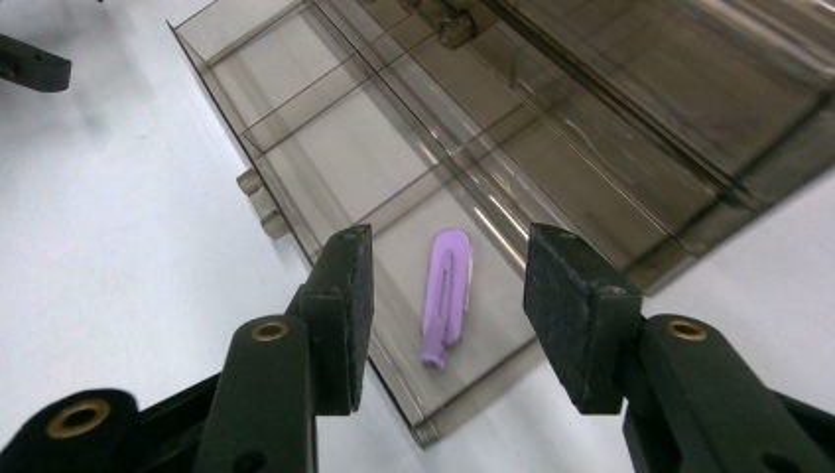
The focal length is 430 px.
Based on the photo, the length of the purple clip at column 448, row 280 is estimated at 5.3 centimeters.
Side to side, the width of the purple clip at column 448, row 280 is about 1.6 centimeters.
